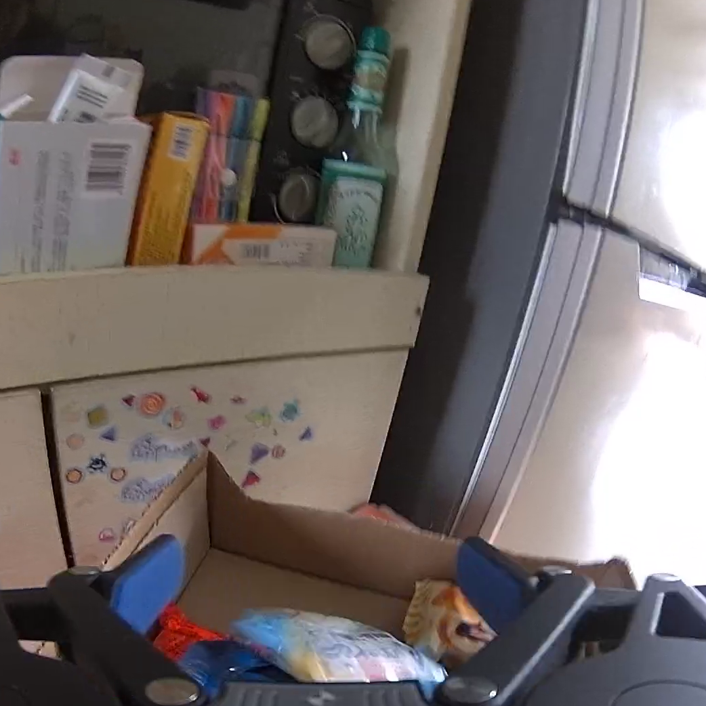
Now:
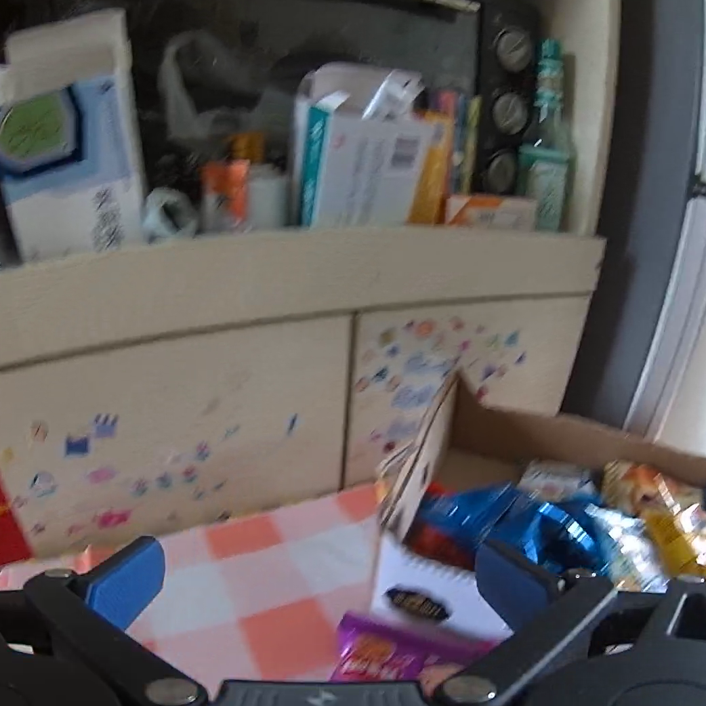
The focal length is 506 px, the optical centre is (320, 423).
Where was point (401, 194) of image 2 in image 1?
[110, 224]
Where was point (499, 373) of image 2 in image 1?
[275, 454]
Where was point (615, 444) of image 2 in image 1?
[427, 550]
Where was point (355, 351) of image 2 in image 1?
[55, 436]
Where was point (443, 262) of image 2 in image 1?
[173, 314]
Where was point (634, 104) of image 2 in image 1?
[487, 111]
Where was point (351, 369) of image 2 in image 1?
[54, 458]
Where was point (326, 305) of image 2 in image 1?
[9, 377]
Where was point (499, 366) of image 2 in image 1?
[274, 445]
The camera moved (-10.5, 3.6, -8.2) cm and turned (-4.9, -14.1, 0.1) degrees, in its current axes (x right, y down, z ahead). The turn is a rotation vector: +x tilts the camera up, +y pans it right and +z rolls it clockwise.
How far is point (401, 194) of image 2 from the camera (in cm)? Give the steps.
Same point in image 1: (110, 224)
Lens distortion: too large to triangulate
Depth by eye ≈ 31.8 cm
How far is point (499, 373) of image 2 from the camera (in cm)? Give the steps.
Same point in image 1: (275, 454)
Lens distortion: too large to triangulate
Depth by eye ≈ 43.7 cm
